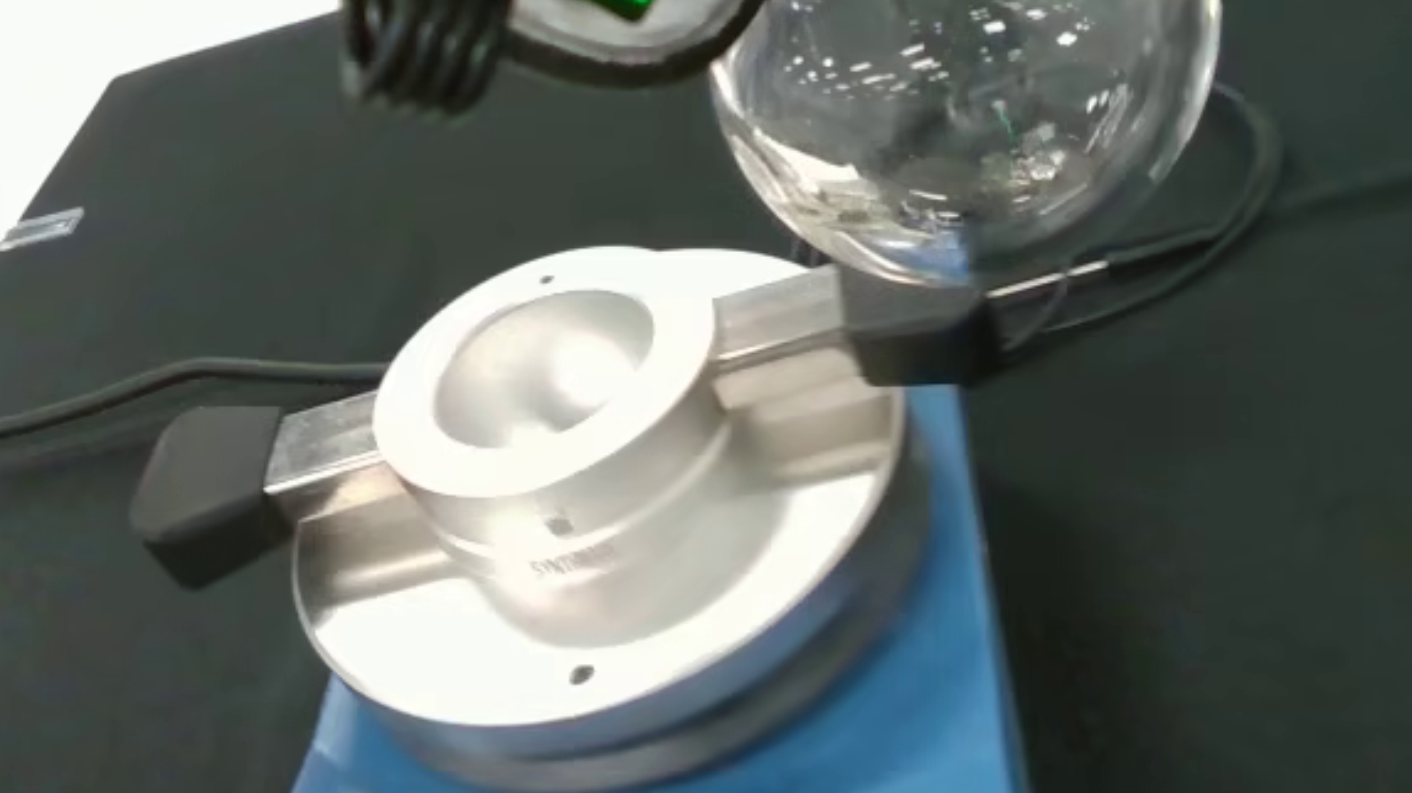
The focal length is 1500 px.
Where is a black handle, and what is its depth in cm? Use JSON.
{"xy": [203, 513], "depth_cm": 32.4}
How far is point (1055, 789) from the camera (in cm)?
35.0
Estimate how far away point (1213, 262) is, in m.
0.467
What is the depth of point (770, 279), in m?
0.355
